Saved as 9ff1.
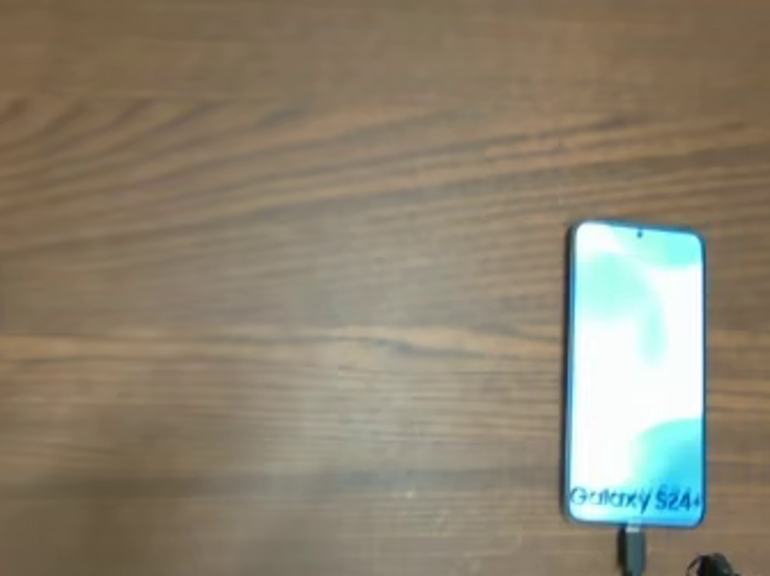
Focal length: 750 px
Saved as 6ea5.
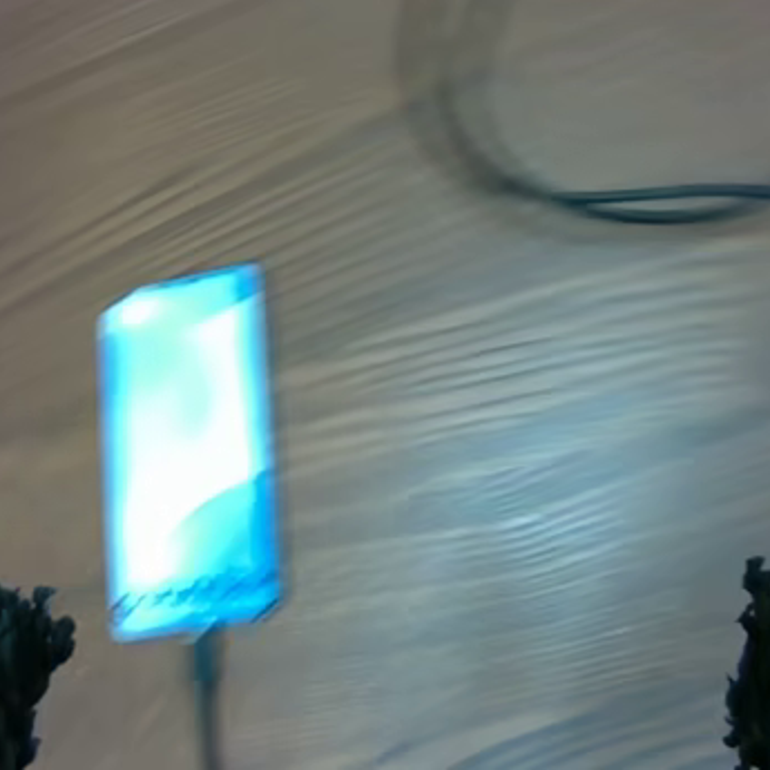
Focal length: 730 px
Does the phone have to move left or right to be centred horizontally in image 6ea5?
right
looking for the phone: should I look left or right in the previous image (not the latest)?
right
